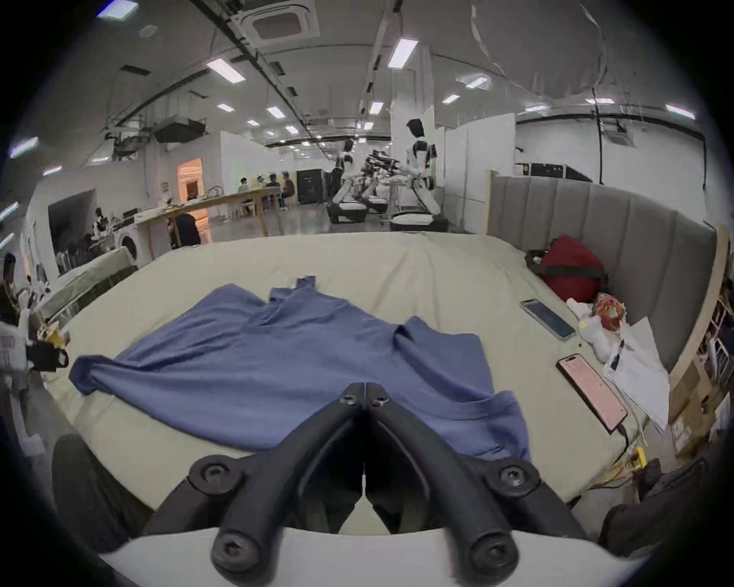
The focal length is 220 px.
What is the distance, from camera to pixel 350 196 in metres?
3.919

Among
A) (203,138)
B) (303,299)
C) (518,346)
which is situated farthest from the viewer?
(203,138)

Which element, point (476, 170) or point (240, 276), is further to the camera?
point (476, 170)

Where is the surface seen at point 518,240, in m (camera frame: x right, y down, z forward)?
(0.681, -0.239, 0.807)

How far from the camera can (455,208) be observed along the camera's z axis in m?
3.262

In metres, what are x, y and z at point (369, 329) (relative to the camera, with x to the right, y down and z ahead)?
(0.003, 0.057, 0.342)

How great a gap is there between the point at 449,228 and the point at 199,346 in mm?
3568

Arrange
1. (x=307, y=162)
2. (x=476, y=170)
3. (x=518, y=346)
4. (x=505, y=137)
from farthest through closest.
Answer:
(x=307, y=162)
(x=476, y=170)
(x=505, y=137)
(x=518, y=346)

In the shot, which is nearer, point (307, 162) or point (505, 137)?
point (505, 137)

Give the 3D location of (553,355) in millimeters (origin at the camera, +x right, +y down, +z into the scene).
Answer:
(331, 109, 282)

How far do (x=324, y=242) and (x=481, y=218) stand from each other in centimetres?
263.0

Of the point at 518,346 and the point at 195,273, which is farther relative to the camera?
the point at 195,273

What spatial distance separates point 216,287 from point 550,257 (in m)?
1.019

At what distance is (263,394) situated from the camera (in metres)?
0.239

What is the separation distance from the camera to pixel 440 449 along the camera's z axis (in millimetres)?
61

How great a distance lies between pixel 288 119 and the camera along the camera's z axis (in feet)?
18.658

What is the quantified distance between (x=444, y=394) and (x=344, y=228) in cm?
342.6

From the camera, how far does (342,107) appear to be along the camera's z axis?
5765mm

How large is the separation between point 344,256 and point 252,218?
19.912 ft

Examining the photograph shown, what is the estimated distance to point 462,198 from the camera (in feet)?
9.838

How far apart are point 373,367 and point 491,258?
670 millimetres

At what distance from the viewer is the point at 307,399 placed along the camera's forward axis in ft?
0.791

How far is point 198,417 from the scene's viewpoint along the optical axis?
0.628ft
